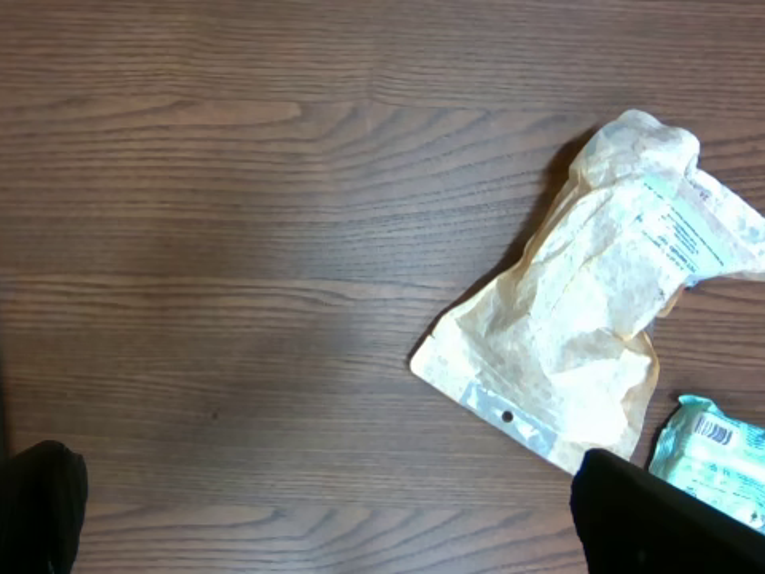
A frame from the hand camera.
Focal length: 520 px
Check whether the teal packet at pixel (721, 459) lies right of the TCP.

Yes

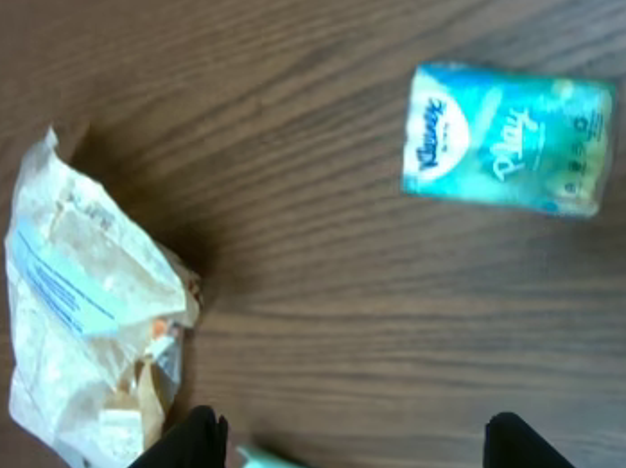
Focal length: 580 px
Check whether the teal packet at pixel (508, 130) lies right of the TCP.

Yes

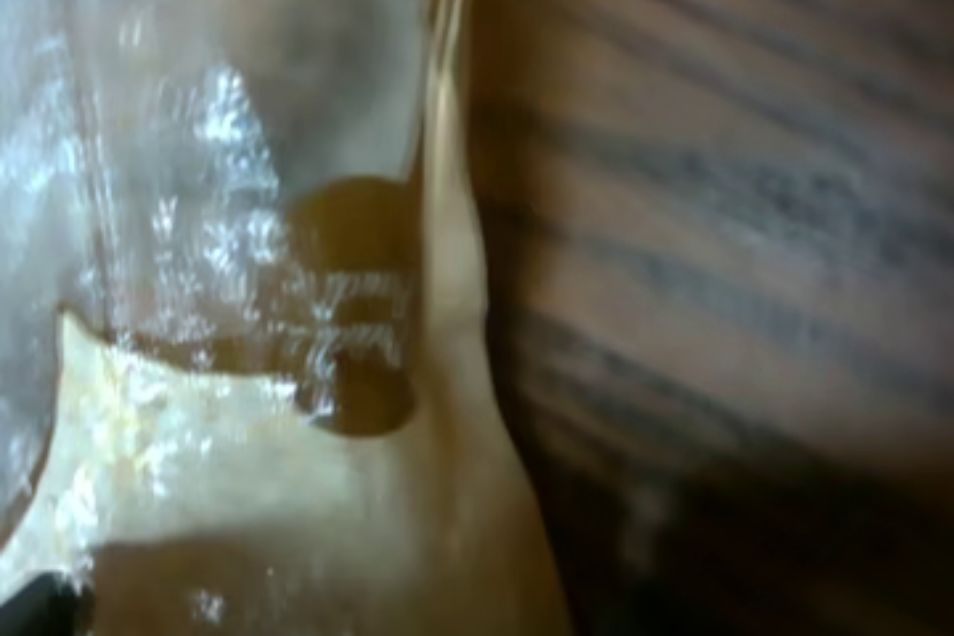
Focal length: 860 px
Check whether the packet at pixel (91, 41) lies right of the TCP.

No

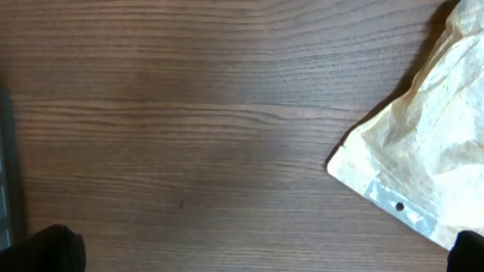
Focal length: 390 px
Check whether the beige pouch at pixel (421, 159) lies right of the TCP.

Yes

